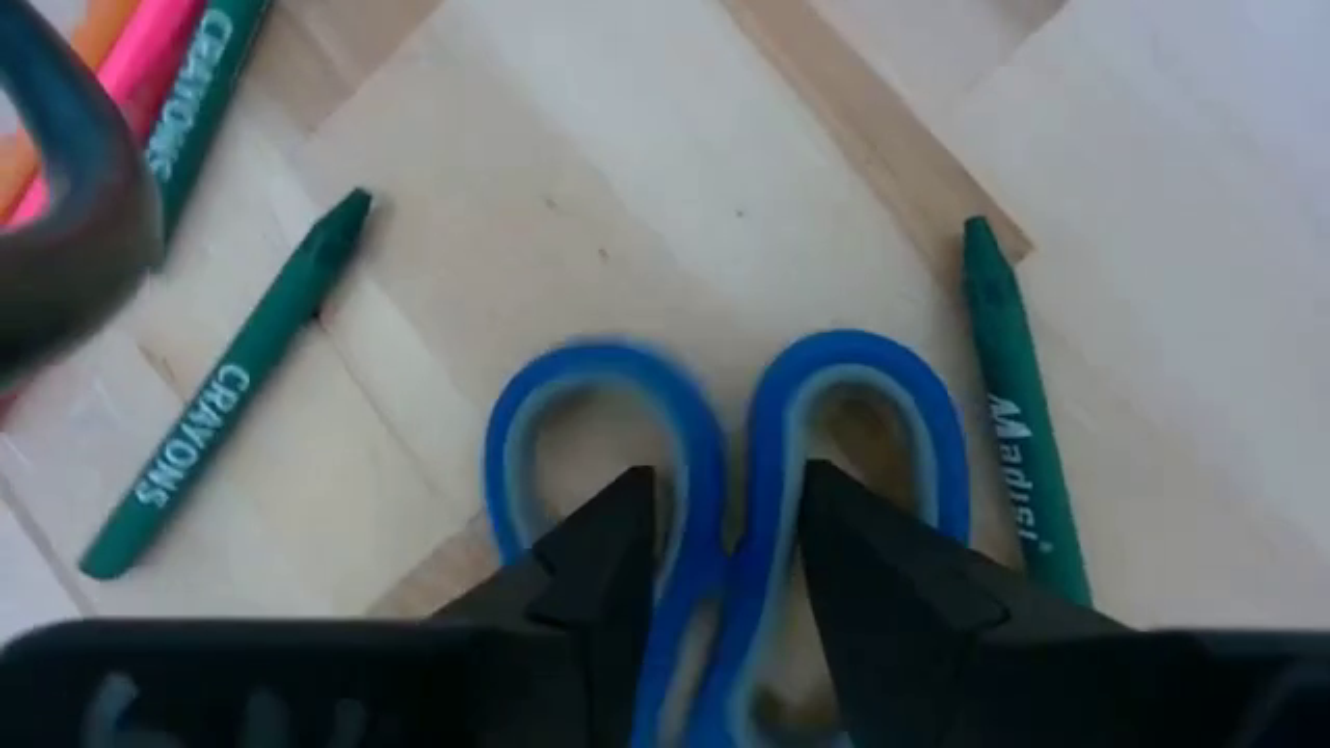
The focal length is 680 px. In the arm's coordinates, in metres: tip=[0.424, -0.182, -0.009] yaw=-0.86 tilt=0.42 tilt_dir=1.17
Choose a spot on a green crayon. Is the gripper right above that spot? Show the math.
Green crayon: pixel (188, 449)
Where the gripper would land: (731, 497)
Error right in the picture ≈ -0.092 m
Error up in the picture ≈ 0.008 m
Picture right, in the arm's axes = (cos(yaw), sin(yaw)) = (cos(-0.86), sin(-0.86)) = (0.652, -0.758)
Picture up, in the arm's axes = (-sin(yaw), cos(yaw)) = (0.758, 0.652)
Move = error right * picture right + error up * picture up = -0.092 * (0.652, -0.758) + 0.008 * (0.758, 0.652) = (-0.054, 0.075) m
New position = tip + move = (0.424, -0.182) + (-0.054, 0.075) = (0.370, -0.107) m
Distance to move = sqrt((-0.054)^2 + 0.075^2) = 0.092 m
Lined up (within 0.02 m)? 0.092 >= 0.02, so no
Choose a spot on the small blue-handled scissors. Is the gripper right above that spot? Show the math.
Small blue-handled scissors: pixel (842, 356)
Where the gripper would land: (731, 497)
Error right in the picture ≈ 0.016 m
Error up in the picture ≈ 0.022 m
Picture right, in the arm's axes = (cos(yaw), sin(yaw)) = (cos(-0.86), sin(-0.86)) = (0.652, -0.758)
Picture up, in the arm's axes = (-sin(yaw), cos(yaw)) = (0.758, 0.652)
Move = error right * picture right + error up * picture up = 0.016 * (0.652, -0.758) + 0.022 * (0.758, 0.652) = (0.027, 0.002) m
New position = tip + move = (0.424, -0.182) + (0.027, 0.002) = (0.451, -0.180) m
Distance to move = sqrt(0.027^2 + 0.002^2) = 0.027 m
Lined up (within 0.02 m)? 0.027 >= 0.02, so no
